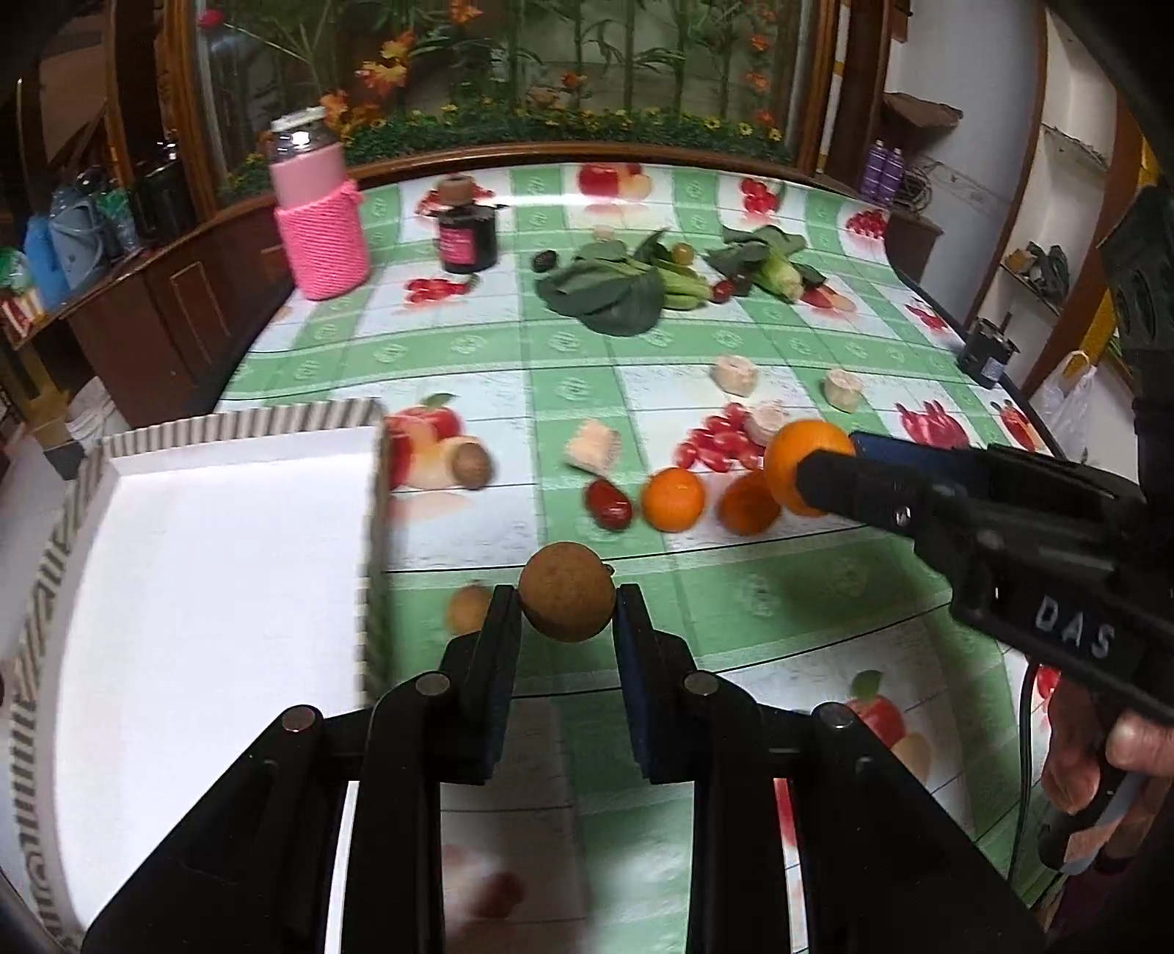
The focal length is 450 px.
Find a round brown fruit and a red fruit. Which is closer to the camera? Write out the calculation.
Round brown fruit: pixel (567, 591), depth ≈ 11.0 cm
Red fruit: pixel (610, 505), depth ≈ 20.6 cm
Compare the depths: 11.0 < 20.6
Answer: round brown fruit
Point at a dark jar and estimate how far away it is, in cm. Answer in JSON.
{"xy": [467, 239], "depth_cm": 35.5}
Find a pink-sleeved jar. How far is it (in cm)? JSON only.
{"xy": [318, 213], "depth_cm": 29.2}
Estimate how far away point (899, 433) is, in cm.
26.7
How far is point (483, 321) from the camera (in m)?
0.325
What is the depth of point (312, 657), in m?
0.160
